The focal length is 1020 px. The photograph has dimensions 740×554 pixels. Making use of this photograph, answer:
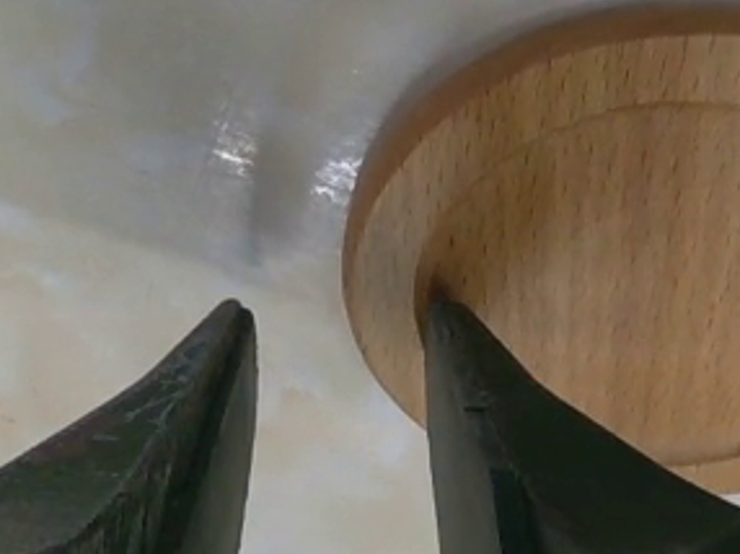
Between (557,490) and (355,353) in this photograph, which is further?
(355,353)

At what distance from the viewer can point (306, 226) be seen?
150 mm

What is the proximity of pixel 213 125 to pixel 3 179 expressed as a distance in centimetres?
3.5

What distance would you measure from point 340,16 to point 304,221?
0.035 meters

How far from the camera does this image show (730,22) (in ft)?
0.376

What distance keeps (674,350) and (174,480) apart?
86 millimetres

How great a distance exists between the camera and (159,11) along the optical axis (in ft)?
0.420

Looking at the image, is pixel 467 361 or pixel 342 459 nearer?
pixel 467 361

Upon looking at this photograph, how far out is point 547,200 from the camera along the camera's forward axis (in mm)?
133

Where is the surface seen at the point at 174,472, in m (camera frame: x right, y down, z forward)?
(-0.017, 0.016, 0.088)

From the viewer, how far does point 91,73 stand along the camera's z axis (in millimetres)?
135

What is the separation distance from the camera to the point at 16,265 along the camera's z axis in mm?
161

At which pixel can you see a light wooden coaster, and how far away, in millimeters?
(692, 236), 134 millimeters

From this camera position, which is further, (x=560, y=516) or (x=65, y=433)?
(x=65, y=433)

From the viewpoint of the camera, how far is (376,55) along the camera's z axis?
12.9 cm

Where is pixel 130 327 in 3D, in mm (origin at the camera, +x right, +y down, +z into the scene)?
(-39, 8, 168)

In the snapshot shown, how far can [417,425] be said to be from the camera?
0.586 feet

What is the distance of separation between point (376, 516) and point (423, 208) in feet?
0.271
